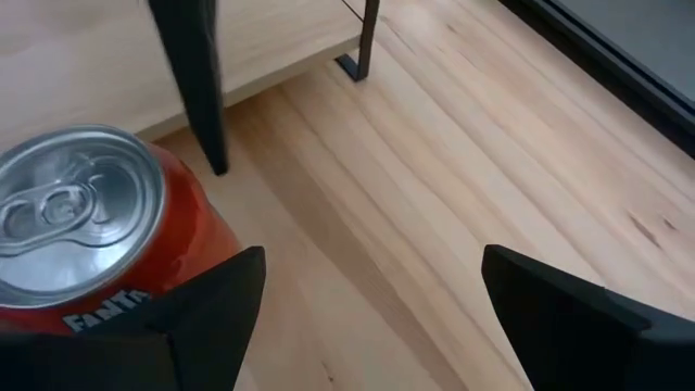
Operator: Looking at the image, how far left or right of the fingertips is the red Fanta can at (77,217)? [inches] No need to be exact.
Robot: left: 3 in
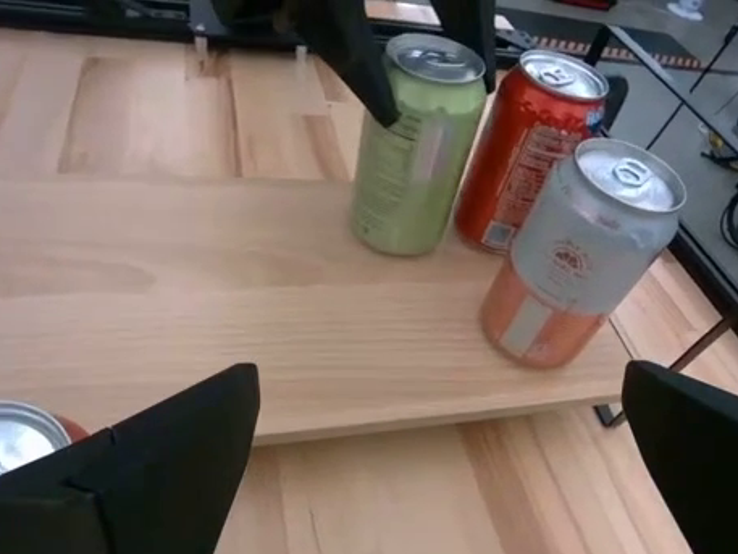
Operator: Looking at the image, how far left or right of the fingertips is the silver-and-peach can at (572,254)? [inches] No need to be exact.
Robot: right: 3 in
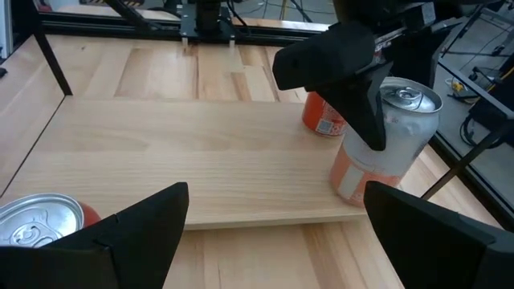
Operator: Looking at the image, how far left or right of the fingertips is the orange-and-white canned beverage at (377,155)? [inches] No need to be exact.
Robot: right: 4 in
